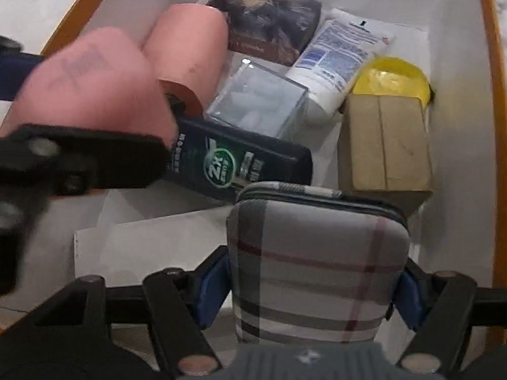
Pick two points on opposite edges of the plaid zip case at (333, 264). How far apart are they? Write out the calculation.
Physical size ~ 5.4 cm
Opposite edges: (229, 262), (405, 267)
Size in the image = sqrt((405 - 229)**2 + (267 - 262)**2) = 176 px
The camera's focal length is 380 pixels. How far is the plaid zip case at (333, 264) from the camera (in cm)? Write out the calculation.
Distance = focal length * physical size / size in the image = 380 * 5.4 / 176 = 11.7 cm
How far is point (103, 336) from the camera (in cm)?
5.8
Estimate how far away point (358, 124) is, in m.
0.20
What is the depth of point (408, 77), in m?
0.27
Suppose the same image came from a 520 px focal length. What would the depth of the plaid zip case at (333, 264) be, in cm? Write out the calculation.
Distance = focal length * physical size / size in the image = 520 * 5.4 / 176 = 16.0 cm
